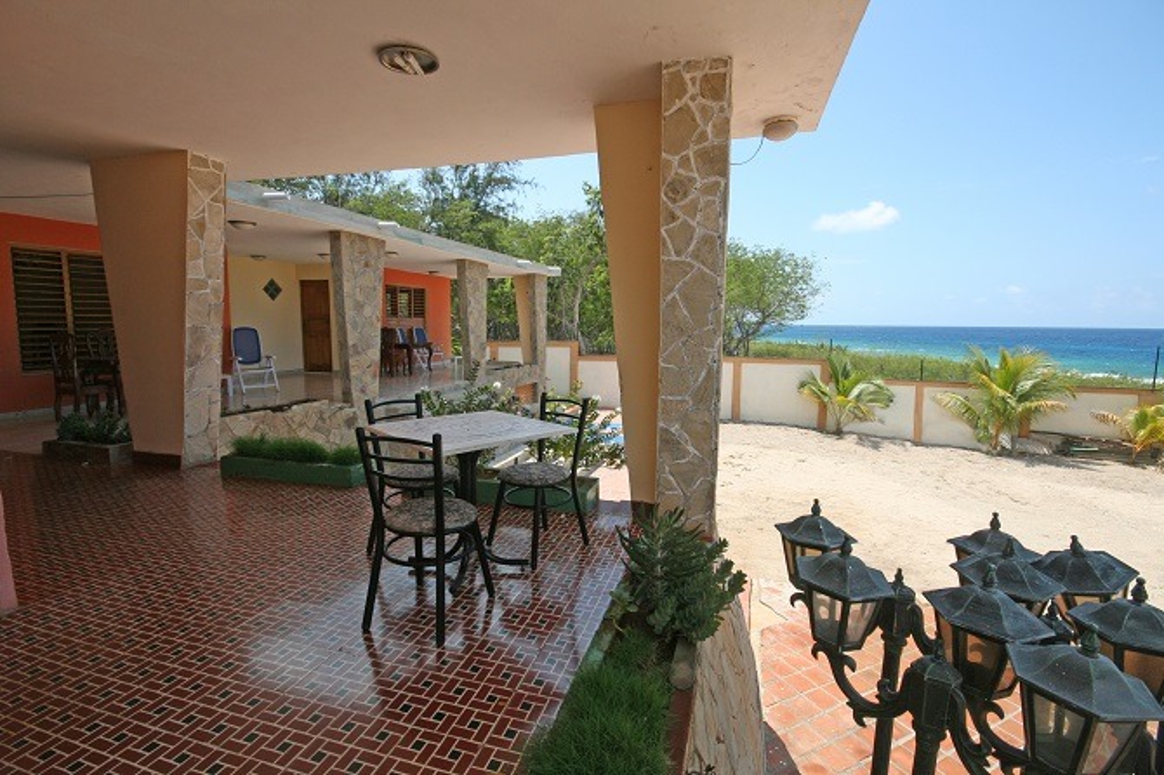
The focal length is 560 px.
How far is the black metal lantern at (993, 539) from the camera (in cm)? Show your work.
Opposite edges: (955, 554), (1039, 554)
Real size ~ 26.1 cm
Size in pixels = 1039 - 955 = 84 px
Distance from the camera = focal length * real size / size in pixels = 560 * 26.1 / 84 = 174.0 cm
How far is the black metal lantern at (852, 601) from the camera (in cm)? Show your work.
Opposite edges: (821, 553), (861, 648)
Real size ~ 28.2 cm
Size in pixels = sqrt((861 - 821)**2 + (648 - 553)**2) = 103 px
Distance from the camera = focal length * real size / size in pixels = 560 * 28.2 / 103 = 153.3 cm
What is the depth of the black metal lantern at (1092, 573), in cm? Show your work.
Opposite edges: (1061, 610), (1131, 566)
Real size ~ 22.4 cm
Size in pixels = sqrt((1131 - 1061)**2 + (610 - 566)**2) = 83 px
Distance from the camera = focal length * real size / size in pixels = 560 * 22.4 / 83 = 151.1 cm
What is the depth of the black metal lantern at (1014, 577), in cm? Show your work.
Opposite edges: (978, 553), (1041, 614)
Real size ~ 22.9 cm
Size in pixels = sqrt((1041 - 978)**2 + (614 - 553)**2) = 88 px
Distance from the camera = focal length * real size / size in pixels = 560 * 22.9 / 88 = 145.7 cm
